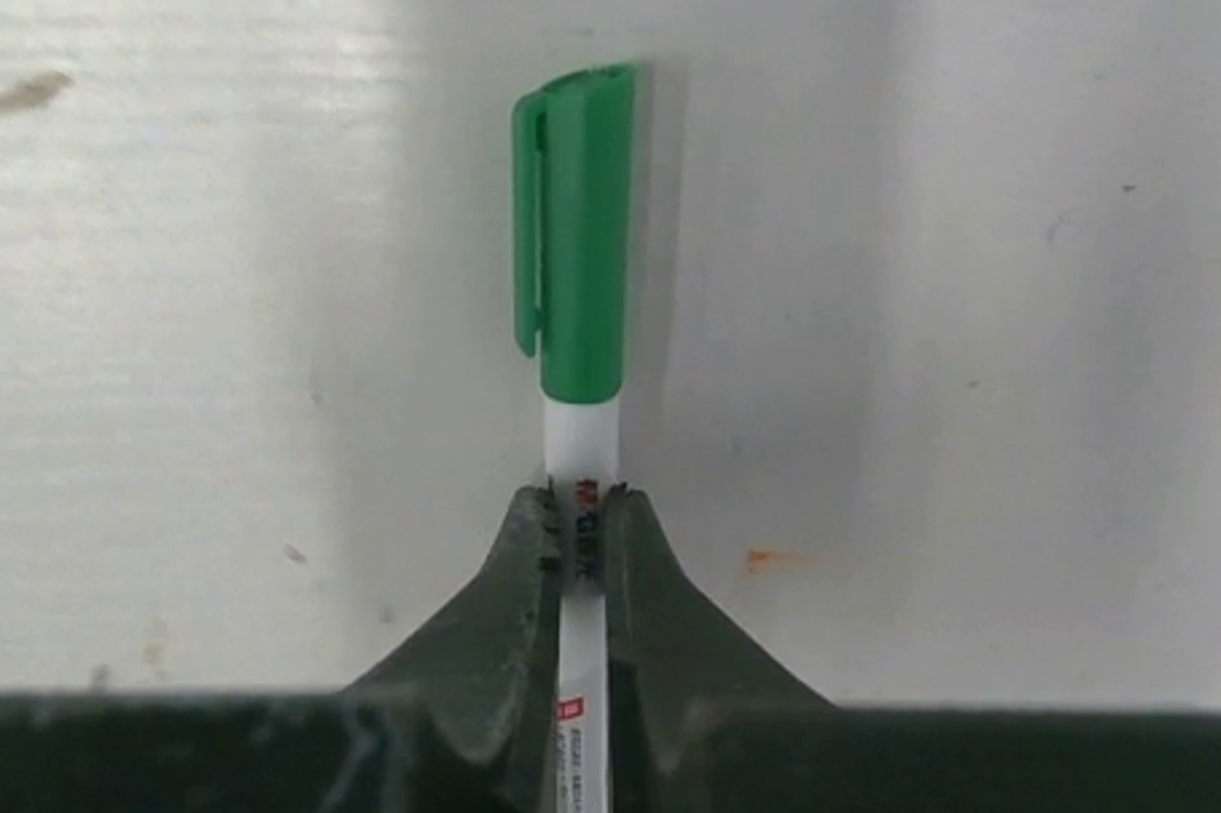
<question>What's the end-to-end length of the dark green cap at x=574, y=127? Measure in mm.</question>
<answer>It's about 40 millimetres long.</answer>
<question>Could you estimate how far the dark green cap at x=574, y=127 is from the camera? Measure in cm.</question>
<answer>About 11.9 centimetres from the camera.</answer>
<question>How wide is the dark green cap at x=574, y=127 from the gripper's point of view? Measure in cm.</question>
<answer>Somewhere near 1.3 centimetres.</answer>
